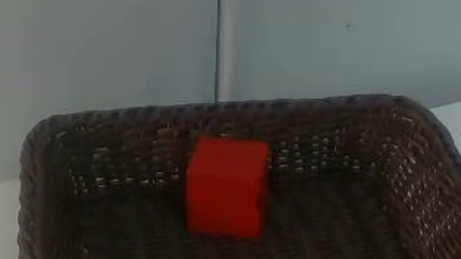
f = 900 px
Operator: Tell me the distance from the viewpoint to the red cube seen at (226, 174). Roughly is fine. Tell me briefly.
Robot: Looking through the camera, the red cube seen at (226, 174) is about 590 millimetres away.
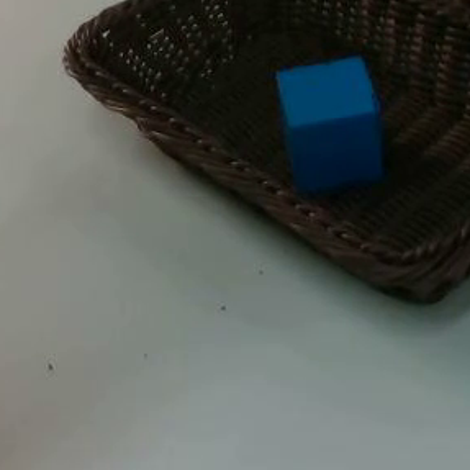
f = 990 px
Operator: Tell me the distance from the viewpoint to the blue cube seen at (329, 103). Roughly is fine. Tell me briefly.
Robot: Looking through the camera, the blue cube seen at (329, 103) is about 535 millimetres away.
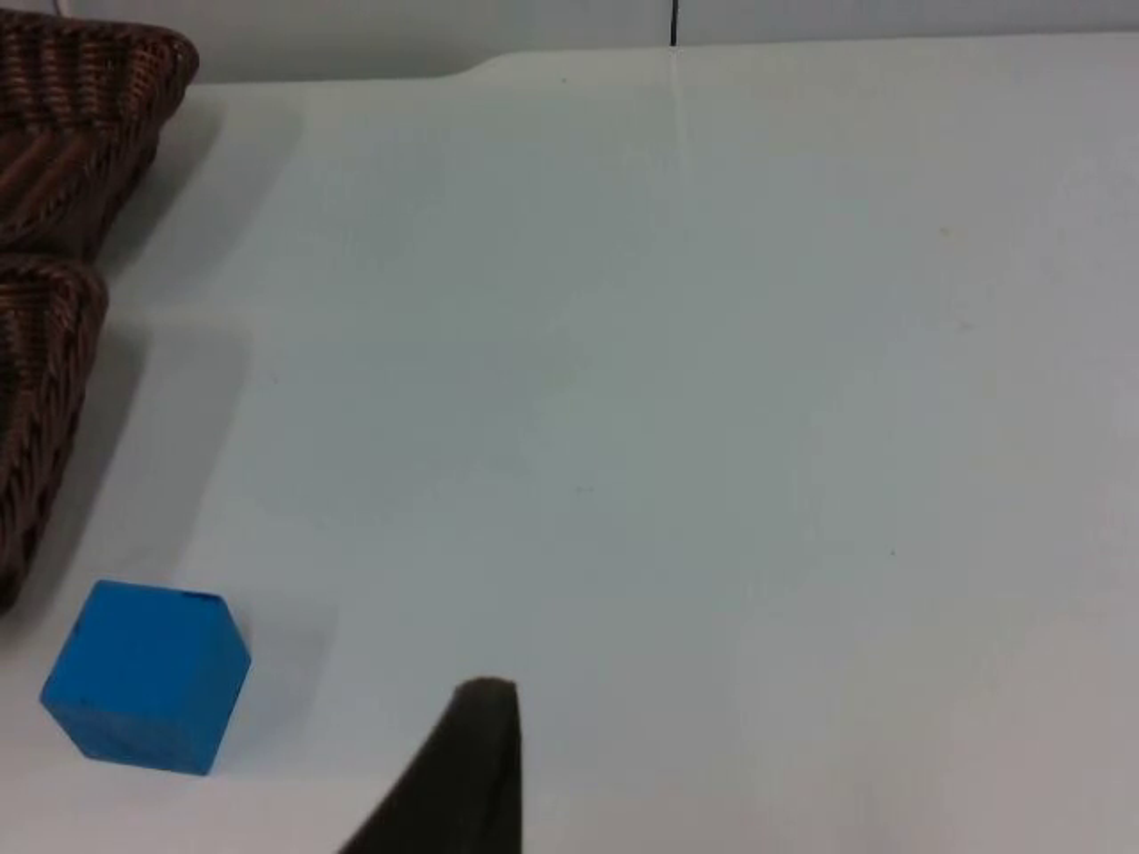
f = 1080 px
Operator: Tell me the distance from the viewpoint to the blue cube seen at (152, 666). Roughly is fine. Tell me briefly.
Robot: Looking through the camera, the blue cube seen at (152, 666) is about 384 millimetres away.
